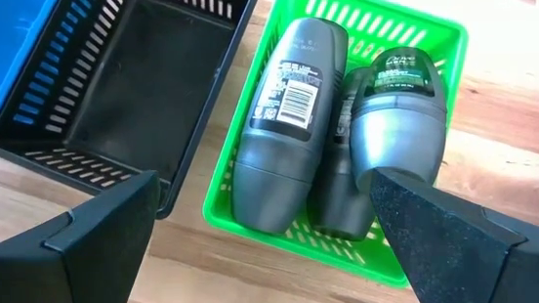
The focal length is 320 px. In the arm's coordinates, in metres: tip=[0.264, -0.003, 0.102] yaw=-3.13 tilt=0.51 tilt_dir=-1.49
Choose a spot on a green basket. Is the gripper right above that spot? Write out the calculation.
Green basket: at (384, 25)
Spot straight below the gripper: (268, 187)
Offset right in the image ≈ 0.076 m
Offset up in the image ≈ 0.101 m
Image right, in the arm's axes = (cos(yaw), sin(yaw)) = (cos(-3.13), sin(-3.13)) = (-1.000, -0.012)
Image up, in the arm's axes = (-sin(yaw), cos(yaw)) = (0.012, -1.000)
Move = offset right · image right + offset up · image up = 0.076 · (-1.000, -0.012) + 0.101 · (0.012, -1.000) = (-0.075, -0.102) m
Target = tip + move = (0.264, -0.003) + (-0.075, -0.102) = (0.189, -0.105) m
Length of the move = √((-0.075)² + (-0.102)²) = 0.127 m
Lined up (within 0.02 m)? 0.127 ≥ 0.02, so no
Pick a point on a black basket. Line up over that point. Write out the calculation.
Black basket: at (102, 119)
Spot straight below the gripper: (268, 187)
Offset right in the image ≈ -0.118 m
Offset up in the image ≈ 0.048 m
Image right, in the arm's axes = (cos(yaw), sin(yaw)) = (cos(-3.13), sin(-3.13)) = (-1.000, -0.012)
Image up, in the arm's axes = (-sin(yaw), cos(yaw)) = (0.012, -1.000)
Move = offset right · image right + offset up · image up = -0.118 · (-1.000, -0.012) + 0.048 · (0.012, -1.000) = (0.119, -0.047) m
Target = tip + move = (0.264, -0.003) + (0.119, -0.047) = (0.383, -0.050) m
Length of the move = √(0.119² + (-0.047)²) = 0.128 m
Lined up already (within 0.02 m)? 0.128 ≥ 0.02, so no
